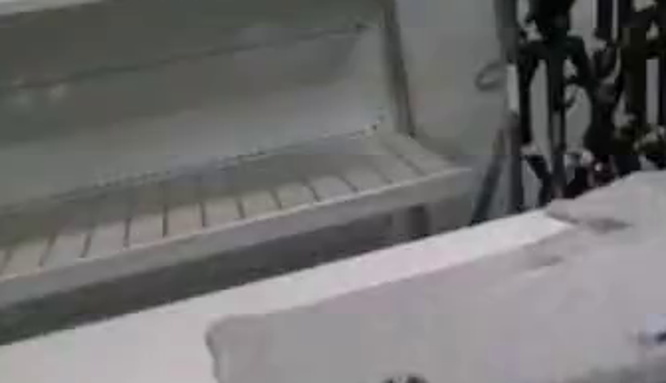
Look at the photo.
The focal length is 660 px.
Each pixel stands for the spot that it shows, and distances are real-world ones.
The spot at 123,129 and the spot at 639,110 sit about 0.96 m from each other.
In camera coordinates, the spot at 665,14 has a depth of 1.23 m.
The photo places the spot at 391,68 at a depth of 1.32 m.
